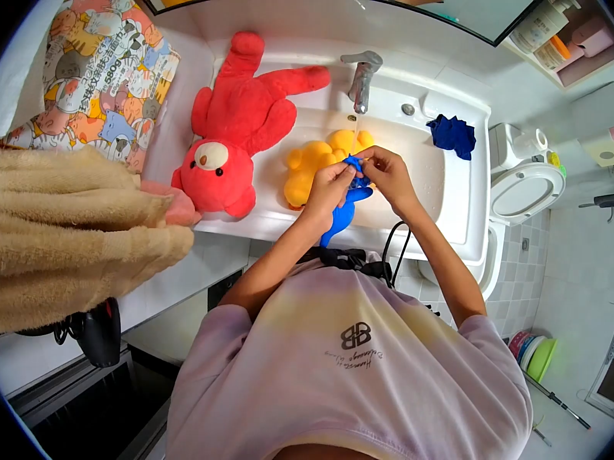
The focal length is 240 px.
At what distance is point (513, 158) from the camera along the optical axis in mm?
510

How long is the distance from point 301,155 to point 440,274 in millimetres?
437

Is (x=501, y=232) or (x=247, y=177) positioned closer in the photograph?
(x=247, y=177)

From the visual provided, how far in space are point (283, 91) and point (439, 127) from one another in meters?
0.417

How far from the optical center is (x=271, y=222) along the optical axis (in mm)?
537

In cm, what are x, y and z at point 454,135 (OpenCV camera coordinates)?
(40.0, -26.0, 51.4)

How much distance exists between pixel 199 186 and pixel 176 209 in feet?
0.269

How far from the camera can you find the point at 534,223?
1211 mm

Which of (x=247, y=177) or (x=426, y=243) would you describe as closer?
(x=426, y=243)

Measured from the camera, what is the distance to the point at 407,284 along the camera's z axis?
1.189 metres

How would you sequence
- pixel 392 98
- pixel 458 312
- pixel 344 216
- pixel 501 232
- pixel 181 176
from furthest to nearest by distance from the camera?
1. pixel 501 232
2. pixel 392 98
3. pixel 181 176
4. pixel 344 216
5. pixel 458 312

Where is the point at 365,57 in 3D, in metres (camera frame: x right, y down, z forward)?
(0.106, -0.328, 0.349)

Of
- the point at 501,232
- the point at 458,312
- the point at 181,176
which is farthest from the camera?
the point at 501,232

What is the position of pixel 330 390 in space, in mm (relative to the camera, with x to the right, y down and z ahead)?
(18, 131, 159)

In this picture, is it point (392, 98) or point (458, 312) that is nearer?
point (458, 312)

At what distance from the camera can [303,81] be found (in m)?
0.472

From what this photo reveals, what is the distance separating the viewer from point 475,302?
26.9cm

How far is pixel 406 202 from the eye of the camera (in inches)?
11.86

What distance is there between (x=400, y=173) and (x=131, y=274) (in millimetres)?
350

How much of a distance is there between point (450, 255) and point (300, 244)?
0.215m

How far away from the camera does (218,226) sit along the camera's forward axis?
21.03 inches

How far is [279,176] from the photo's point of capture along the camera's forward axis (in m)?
0.643

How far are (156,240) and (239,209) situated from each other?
338 mm
